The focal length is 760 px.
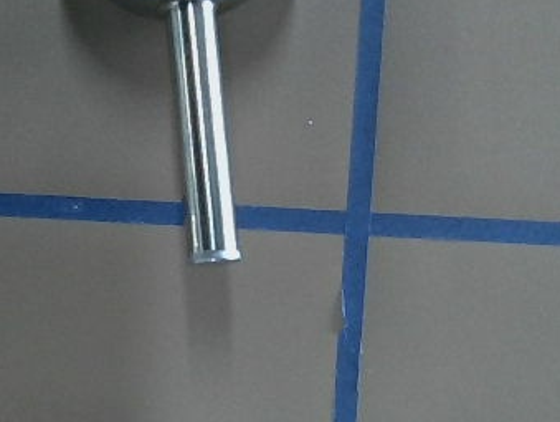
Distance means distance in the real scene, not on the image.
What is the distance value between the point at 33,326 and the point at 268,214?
109 millimetres

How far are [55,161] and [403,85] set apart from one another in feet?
0.485

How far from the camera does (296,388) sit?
1.045 feet

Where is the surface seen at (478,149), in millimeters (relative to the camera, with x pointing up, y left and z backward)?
(25, -81, -327)

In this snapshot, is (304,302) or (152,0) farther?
(304,302)

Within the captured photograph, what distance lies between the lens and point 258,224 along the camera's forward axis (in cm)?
31.9

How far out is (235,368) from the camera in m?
0.317

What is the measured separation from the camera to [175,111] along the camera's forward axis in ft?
1.045

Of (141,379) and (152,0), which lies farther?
(141,379)

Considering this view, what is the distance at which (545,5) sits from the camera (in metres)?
0.332

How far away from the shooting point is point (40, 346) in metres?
0.312

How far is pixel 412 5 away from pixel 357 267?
10.9 centimetres

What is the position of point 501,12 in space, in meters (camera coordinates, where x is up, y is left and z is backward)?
(0.081, -0.090, -0.330)

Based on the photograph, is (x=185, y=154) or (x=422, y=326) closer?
(x=185, y=154)

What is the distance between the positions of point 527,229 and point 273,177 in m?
0.108

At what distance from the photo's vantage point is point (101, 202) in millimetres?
315

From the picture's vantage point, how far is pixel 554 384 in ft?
1.071

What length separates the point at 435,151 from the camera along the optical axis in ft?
1.070

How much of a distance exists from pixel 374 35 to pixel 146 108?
0.098 meters

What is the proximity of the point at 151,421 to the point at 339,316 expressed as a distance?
0.091 m

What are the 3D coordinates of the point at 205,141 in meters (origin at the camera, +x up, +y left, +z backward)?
(0.024, 0.026, -0.268)
